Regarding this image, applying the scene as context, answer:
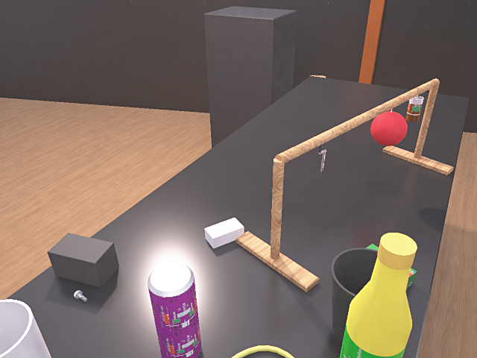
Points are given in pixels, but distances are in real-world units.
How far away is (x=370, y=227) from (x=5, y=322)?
23.32 inches

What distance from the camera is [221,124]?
2.150 m

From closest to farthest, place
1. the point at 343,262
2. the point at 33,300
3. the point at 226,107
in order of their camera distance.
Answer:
the point at 343,262 < the point at 33,300 < the point at 226,107

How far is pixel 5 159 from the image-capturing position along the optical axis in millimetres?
2387

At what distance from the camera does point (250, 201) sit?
805mm

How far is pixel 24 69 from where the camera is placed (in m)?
3.162

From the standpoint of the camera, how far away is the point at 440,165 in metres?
0.894

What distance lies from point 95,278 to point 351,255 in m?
0.384

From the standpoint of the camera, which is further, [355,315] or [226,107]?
[226,107]

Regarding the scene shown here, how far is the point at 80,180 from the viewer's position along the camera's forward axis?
85.15 inches

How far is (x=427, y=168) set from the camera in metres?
0.907

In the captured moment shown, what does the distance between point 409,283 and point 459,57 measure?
2.296m

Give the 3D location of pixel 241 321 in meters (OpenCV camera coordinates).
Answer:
(0.005, 0.201, 0.553)

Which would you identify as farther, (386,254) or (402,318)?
(402,318)

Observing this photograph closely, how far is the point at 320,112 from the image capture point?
3.984 ft

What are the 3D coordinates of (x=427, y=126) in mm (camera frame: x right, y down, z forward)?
(427, -119, 883)

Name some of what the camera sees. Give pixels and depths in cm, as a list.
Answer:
- box [83,259]: 59.0 cm
- can [175,310]: 43.7 cm

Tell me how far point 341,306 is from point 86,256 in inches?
14.93
